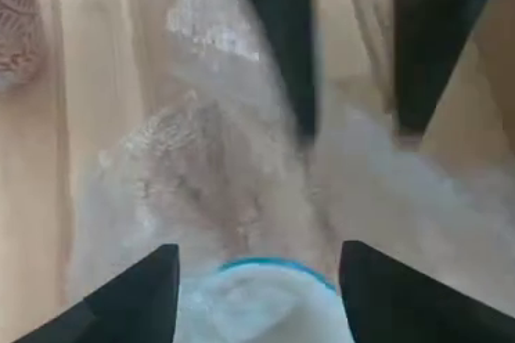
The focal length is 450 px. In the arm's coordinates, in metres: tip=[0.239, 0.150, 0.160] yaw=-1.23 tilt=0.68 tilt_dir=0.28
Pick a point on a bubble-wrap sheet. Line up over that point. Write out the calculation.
Bubble-wrap sheet: pixel (206, 184)
Where the gripper would land: (221, 299)
Gap right in the picture ≈ -0.009 m
Gap up in the picture ≈ 0.071 m
Picture right, in the arm's axes = (cos(yaw), sin(yaw)) = (cos(-1.23), sin(-1.23)) = (0.334, -0.942)
Picture up, in the arm's axes = (-sin(yaw), cos(yaw)) = (0.942, 0.334)
Move = gap right × picture right + gap up × picture up = -0.009 × (0.334, -0.942) + 0.071 × (0.942, 0.334) = (0.064, 0.032) m
Goal = tip + move = (0.239, 0.150) + (0.064, 0.032) = (0.303, 0.182) m
Length of the move = √(0.064² + 0.032²) = 0.072 m
Lined up already (within 0.02 m)? 0.072 ≥ 0.02, so no
